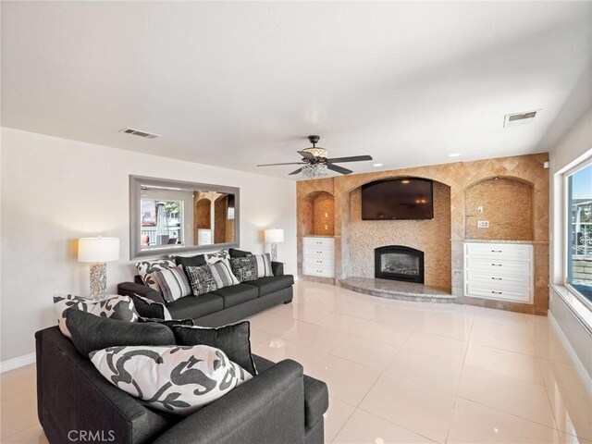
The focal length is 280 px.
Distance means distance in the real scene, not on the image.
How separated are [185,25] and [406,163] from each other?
14.0 feet

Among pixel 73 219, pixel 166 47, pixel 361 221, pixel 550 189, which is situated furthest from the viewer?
pixel 361 221

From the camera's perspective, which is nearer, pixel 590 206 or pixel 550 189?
pixel 590 206

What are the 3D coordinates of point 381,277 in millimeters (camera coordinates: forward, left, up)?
(6211, -1929, -1241)

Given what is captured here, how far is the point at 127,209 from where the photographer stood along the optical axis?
12.3 feet

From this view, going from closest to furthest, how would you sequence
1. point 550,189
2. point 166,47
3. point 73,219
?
point 166,47, point 73,219, point 550,189

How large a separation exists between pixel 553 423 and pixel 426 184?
412cm

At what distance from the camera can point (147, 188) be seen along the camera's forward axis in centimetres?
400

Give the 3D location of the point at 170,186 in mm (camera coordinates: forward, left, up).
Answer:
(4250, 1933, 549)

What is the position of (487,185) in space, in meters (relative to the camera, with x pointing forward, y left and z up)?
(4.92, -3.43, 0.65)

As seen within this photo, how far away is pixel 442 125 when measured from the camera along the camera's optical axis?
292cm

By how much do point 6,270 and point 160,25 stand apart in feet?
10.0

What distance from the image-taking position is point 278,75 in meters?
1.89

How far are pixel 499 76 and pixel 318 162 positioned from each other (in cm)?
181

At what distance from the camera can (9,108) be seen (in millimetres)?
2357

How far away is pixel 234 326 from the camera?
144 centimetres

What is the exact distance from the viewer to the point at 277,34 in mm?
1480

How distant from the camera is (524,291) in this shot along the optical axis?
4.30 meters

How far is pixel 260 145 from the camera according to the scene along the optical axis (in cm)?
359

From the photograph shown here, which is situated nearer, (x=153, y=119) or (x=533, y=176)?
(x=153, y=119)

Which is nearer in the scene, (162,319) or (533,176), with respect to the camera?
(162,319)

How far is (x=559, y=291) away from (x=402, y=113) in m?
3.11

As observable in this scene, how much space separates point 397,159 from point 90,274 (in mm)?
4569
